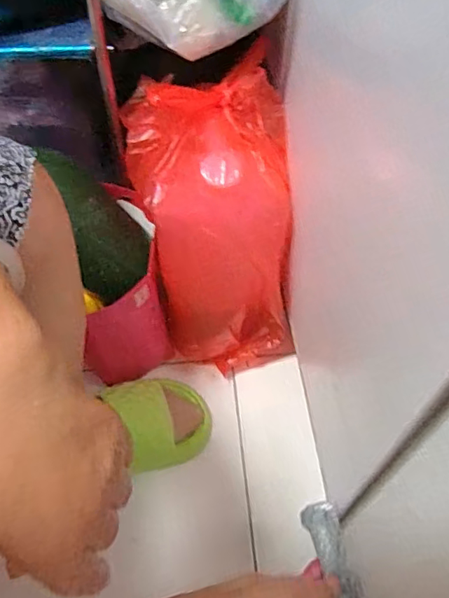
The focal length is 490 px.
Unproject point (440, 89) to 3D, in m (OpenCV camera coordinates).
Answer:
(0.230, -0.223, 0.493)

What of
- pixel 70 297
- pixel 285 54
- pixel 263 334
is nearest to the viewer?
pixel 70 297

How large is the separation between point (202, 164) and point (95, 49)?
0.199 meters

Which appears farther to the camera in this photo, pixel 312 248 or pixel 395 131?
pixel 312 248

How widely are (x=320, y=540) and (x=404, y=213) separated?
1.112 feet

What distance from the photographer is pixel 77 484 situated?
0.816 feet

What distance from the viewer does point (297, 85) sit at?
1.820 feet

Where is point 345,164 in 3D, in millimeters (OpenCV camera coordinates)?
(143, -161, 564)

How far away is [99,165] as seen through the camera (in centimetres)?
62.6

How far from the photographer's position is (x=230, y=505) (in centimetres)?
68.0

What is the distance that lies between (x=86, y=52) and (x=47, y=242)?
1.045 feet

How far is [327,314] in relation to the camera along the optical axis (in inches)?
24.01

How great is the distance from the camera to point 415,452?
0.321 meters

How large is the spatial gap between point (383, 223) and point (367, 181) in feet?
0.169

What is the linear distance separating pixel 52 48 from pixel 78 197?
7.03 inches

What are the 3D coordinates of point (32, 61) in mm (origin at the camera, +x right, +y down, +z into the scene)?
(-225, -279, 531)

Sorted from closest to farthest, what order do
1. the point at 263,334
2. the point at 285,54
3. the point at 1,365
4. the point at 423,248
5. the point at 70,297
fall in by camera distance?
the point at 1,365, the point at 70,297, the point at 285,54, the point at 423,248, the point at 263,334

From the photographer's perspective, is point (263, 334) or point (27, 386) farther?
point (263, 334)

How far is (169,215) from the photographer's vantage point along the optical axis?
0.525 meters

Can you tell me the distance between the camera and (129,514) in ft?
2.242

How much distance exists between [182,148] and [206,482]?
433 mm

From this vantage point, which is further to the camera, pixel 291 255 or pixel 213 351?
pixel 213 351

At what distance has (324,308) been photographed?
609 mm
